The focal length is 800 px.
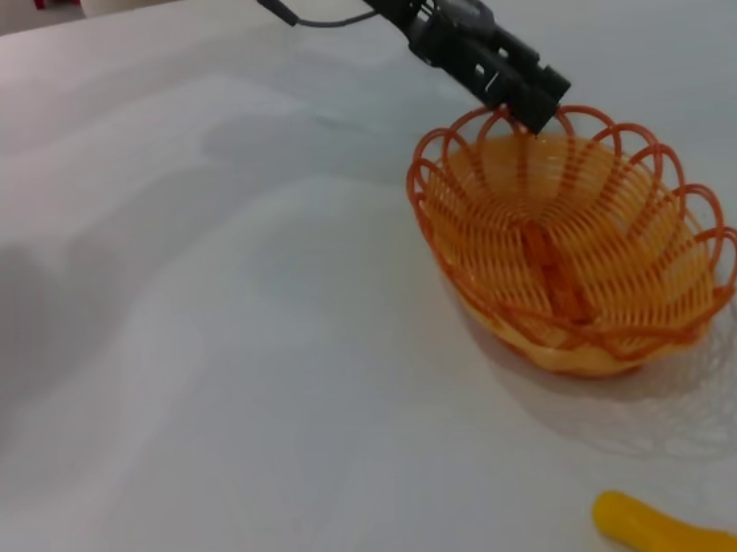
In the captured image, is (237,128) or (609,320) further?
(237,128)

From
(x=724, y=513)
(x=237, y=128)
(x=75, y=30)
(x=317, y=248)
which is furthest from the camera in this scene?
(x=75, y=30)

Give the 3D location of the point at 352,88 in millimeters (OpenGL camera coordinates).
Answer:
(-11, 132, -562)

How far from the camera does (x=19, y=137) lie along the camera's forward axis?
0.556 m

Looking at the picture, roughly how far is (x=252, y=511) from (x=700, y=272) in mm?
199

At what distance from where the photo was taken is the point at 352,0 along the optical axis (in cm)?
70.2

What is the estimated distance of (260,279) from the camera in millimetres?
399

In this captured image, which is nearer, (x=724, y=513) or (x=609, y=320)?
(x=724, y=513)

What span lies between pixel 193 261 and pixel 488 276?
15.6cm

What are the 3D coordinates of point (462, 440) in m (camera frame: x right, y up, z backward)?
(0.036, -0.063, -0.305)

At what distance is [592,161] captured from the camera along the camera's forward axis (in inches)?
15.68

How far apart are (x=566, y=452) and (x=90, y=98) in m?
0.454

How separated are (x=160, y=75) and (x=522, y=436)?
43.8cm

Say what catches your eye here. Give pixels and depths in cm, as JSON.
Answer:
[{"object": "banana", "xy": [678, 550], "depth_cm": 23.9}, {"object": "basket", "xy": [703, 239], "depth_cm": 33.2}]

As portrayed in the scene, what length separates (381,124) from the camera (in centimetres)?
51.4

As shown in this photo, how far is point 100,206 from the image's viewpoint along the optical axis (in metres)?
0.472

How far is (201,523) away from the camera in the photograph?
11.44 inches

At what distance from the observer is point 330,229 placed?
0.427m
